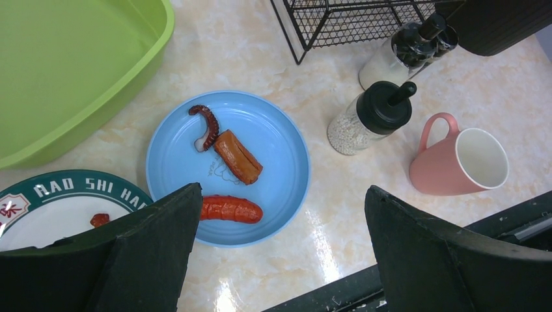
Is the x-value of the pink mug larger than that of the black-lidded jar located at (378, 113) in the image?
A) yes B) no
A)
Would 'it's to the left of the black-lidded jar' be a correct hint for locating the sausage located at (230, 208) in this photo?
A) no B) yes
B)
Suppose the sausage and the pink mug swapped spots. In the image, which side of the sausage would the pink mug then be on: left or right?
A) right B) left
B)
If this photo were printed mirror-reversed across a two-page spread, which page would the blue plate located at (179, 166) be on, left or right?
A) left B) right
B)
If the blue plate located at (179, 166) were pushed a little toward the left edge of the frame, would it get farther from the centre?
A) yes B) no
A)
